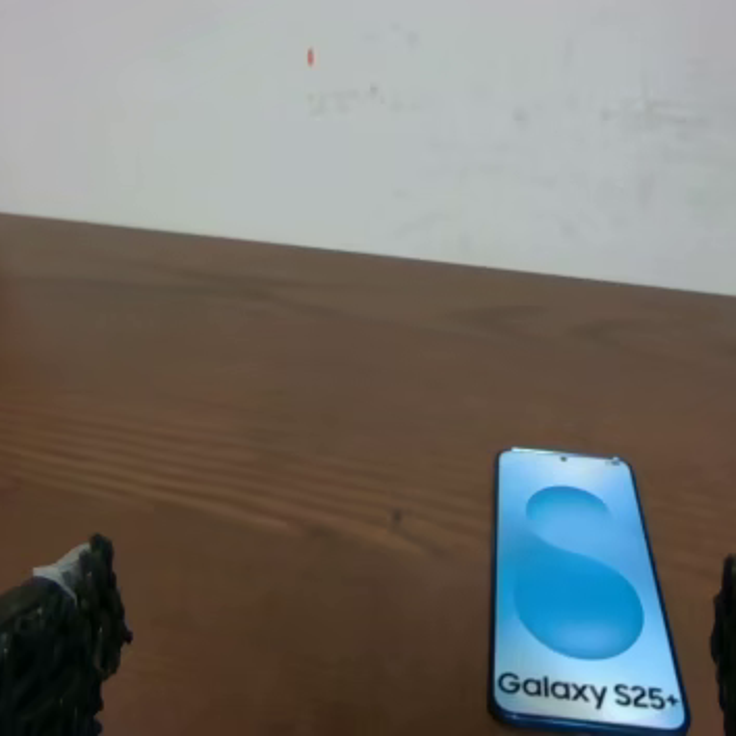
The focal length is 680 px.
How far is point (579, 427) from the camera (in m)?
0.415
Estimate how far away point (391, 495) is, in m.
0.354
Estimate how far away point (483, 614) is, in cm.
29.3
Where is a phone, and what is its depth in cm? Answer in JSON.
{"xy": [583, 664], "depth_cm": 26.5}
